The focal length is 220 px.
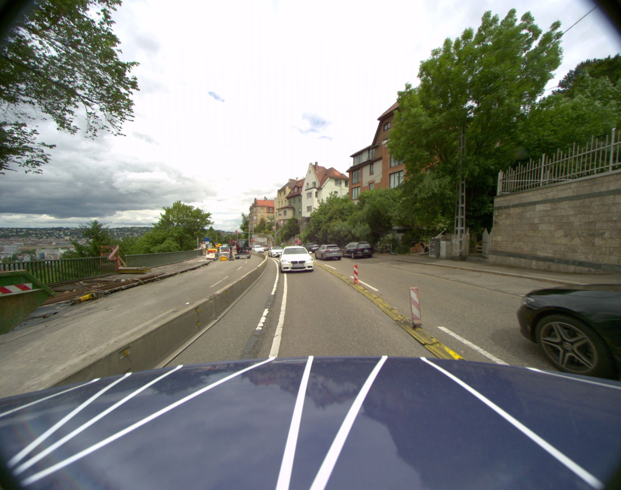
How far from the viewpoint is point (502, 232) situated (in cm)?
1043

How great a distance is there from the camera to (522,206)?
933 centimetres

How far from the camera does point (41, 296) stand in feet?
15.5

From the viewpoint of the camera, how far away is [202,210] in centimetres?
3589

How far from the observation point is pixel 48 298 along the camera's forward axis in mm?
4875

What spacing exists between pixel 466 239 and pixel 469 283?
243 inches

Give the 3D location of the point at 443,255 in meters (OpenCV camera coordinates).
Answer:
(8.40, 0.49, 13.93)

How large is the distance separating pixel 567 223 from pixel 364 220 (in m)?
19.6

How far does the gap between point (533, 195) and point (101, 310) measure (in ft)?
51.9

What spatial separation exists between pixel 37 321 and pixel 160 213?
112 ft

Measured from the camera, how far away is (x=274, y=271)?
44.7ft

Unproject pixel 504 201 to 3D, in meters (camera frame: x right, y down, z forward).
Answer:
(9.11, -2.16, 10.30)

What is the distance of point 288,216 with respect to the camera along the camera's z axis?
6700cm

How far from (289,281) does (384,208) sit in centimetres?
1486

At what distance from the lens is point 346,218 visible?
32.9 m

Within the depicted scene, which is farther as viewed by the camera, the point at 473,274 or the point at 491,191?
the point at 491,191

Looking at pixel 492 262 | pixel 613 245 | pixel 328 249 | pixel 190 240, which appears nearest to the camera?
pixel 613 245

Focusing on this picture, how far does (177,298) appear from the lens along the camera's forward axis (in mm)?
7405

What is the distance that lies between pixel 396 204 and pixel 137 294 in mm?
23275

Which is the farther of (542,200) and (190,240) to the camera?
(190,240)

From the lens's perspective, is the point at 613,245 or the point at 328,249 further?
the point at 328,249

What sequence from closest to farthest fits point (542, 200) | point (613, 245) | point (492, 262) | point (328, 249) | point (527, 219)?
point (613, 245) → point (542, 200) → point (527, 219) → point (492, 262) → point (328, 249)

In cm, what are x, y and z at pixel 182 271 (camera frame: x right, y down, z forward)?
(-893, 166, 1511)
